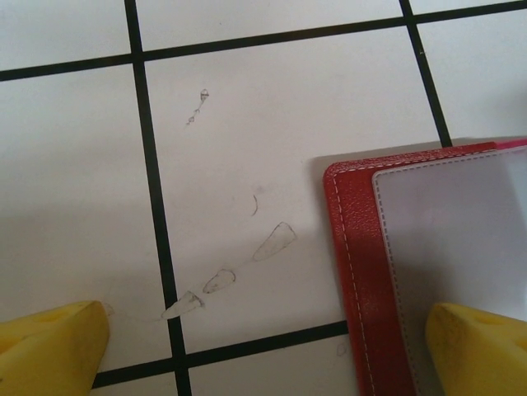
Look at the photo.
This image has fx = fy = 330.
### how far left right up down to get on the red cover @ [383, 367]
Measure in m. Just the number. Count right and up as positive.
(0.033, -0.012)

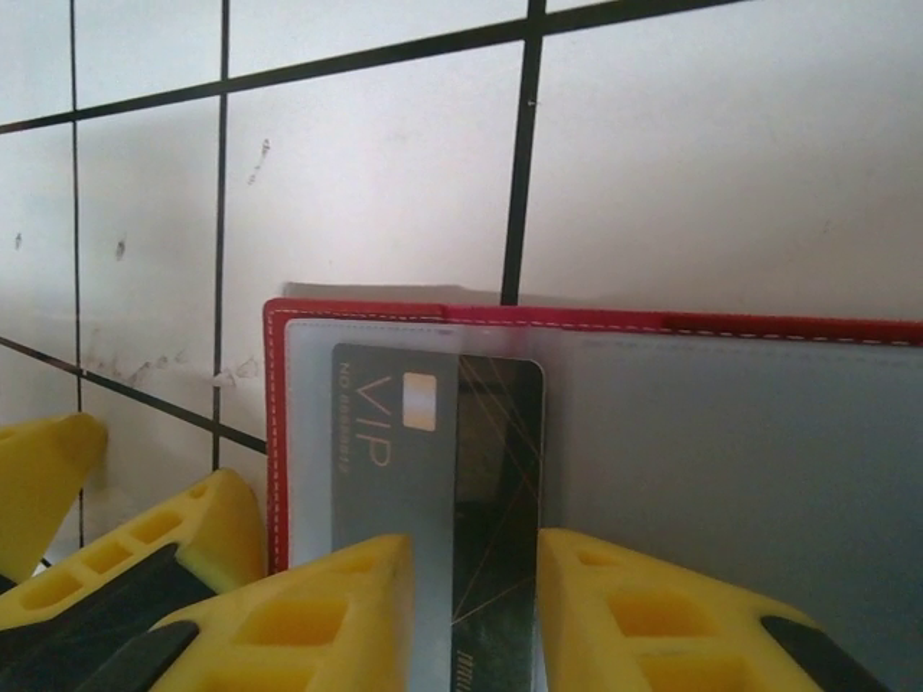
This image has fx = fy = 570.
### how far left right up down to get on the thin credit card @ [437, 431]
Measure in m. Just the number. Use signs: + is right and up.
(-0.007, 0.006)

